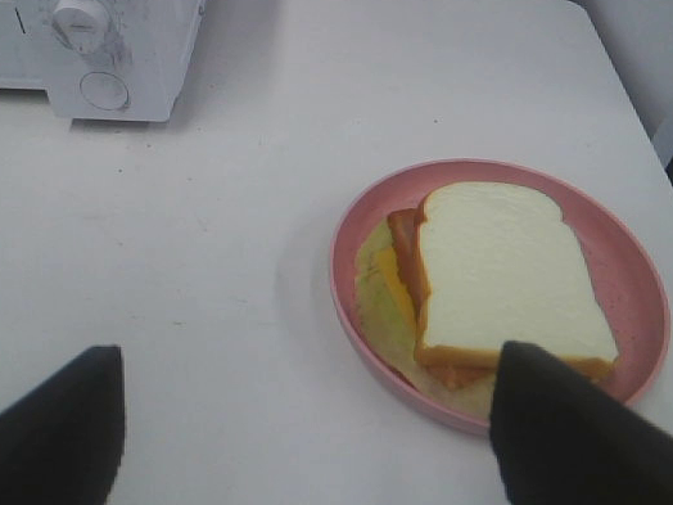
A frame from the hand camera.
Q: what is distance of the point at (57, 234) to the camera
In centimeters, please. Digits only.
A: 45.7
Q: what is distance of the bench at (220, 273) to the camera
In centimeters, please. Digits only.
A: 44.1
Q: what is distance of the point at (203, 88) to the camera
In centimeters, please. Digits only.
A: 58.0
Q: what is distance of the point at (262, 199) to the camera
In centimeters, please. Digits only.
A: 49.0
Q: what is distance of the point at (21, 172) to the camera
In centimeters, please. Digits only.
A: 49.6
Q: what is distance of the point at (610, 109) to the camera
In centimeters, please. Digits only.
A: 58.6
